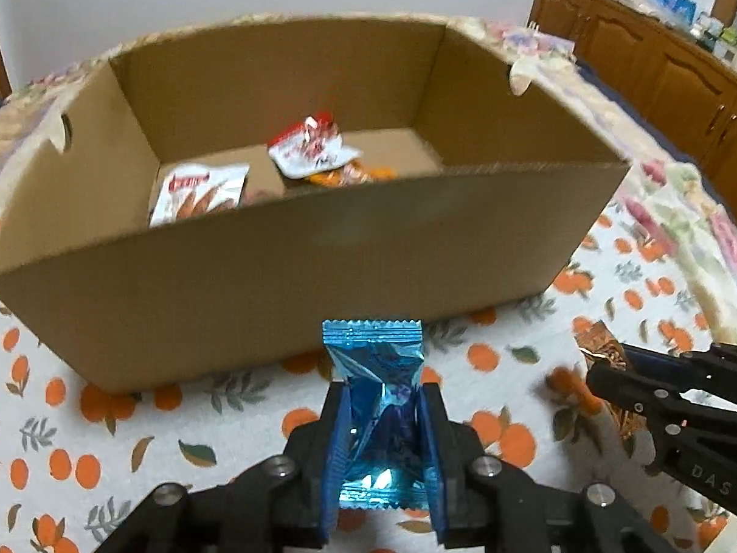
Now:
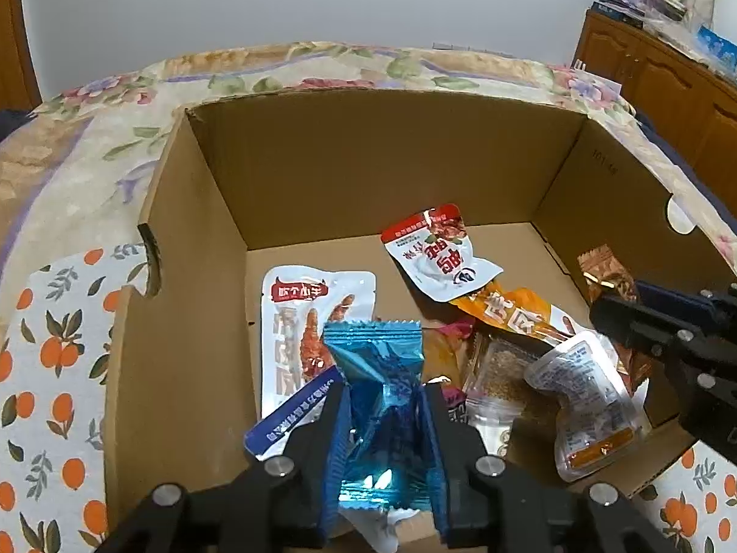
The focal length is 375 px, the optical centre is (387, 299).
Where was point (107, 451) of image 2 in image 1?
[8, 203]
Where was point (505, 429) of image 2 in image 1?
hidden
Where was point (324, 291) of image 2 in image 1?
[207, 180]
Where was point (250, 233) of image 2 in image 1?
[161, 148]
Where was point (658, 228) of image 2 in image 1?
[504, 97]
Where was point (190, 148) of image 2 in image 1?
[108, 77]
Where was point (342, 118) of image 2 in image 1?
[220, 48]
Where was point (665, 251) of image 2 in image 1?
[512, 115]
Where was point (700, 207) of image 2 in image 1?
[634, 136]
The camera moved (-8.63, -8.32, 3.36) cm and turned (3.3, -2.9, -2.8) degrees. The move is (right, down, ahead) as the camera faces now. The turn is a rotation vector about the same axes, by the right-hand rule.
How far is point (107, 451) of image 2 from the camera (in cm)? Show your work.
Same point in image 1: (8, 203)
Lens distortion: too large to triangulate
Depth ≈ 7.1 cm
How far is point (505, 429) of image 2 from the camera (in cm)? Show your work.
Same point in image 1: hidden, so can't triangulate
Depth ≈ 18.8 cm
